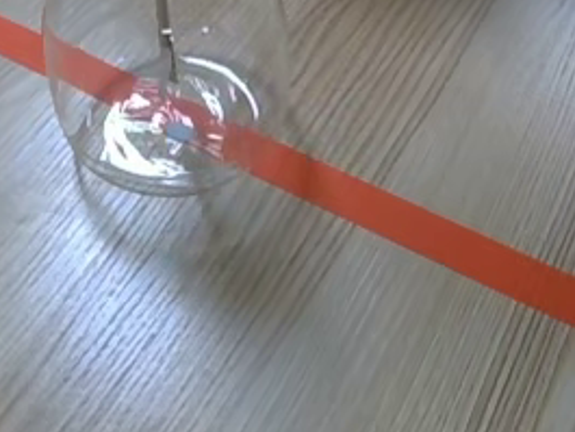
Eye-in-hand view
How far back from the lens is pixel 148,250? I need it in inches. No need to be exact. Spell it out.
thirteen inches
How far is pixel 133,363 from me, looking through this camera? I need it in inches. No need to be exact. Spell it out.
twelve inches
Depth of pixel 126,402 from the viewer? I need it in inches. No need to be exact. Spell it out.
twelve inches
